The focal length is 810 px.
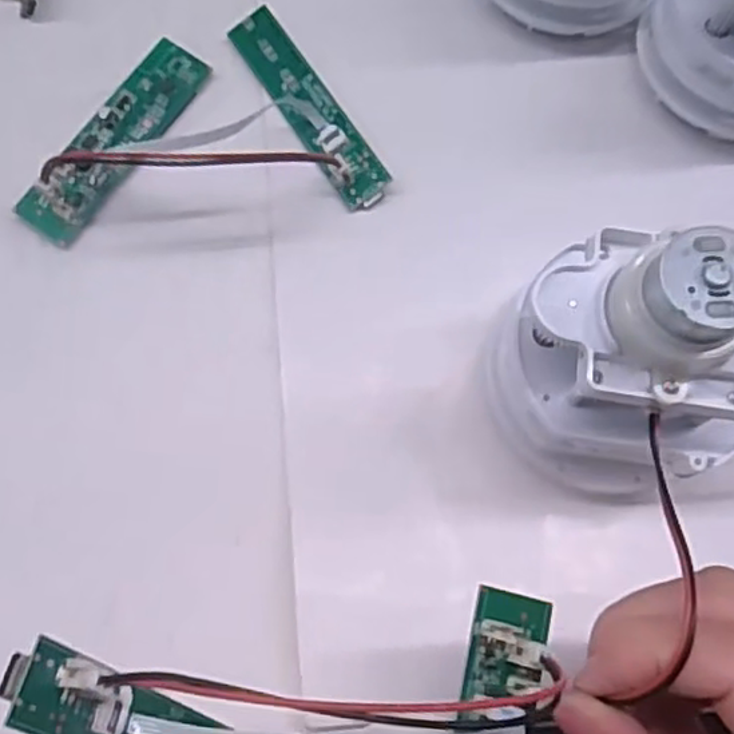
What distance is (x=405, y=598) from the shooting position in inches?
9.17

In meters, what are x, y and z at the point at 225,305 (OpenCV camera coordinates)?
(-0.046, -0.020, 0.260)

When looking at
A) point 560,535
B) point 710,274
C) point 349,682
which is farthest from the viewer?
point 560,535

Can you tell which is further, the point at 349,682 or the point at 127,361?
the point at 127,361

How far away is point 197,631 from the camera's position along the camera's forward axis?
23.3 centimetres

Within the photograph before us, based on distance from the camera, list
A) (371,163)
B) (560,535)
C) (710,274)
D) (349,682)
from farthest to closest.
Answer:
1. (371,163)
2. (560,535)
3. (349,682)
4. (710,274)

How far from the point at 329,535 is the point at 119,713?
0.082 m

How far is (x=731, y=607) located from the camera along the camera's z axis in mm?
171

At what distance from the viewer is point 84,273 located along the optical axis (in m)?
0.262

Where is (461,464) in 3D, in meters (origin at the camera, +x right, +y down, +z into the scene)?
(0.028, 0.030, 0.247)

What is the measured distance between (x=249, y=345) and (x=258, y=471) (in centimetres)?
4.1

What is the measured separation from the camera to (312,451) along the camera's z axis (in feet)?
0.805

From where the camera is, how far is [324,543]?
0.234 m

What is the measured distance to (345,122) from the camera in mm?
273

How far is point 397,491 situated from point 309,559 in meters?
0.033

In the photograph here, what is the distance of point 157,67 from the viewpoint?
0.279m

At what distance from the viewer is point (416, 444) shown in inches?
9.78

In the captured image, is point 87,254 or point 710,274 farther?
point 87,254

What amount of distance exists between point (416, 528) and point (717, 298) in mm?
107

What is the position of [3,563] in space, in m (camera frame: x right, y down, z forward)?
(-0.111, 0.060, 0.239)

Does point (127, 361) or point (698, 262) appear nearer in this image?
point (698, 262)

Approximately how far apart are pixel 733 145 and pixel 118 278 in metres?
0.213

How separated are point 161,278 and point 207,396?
4.3 centimetres
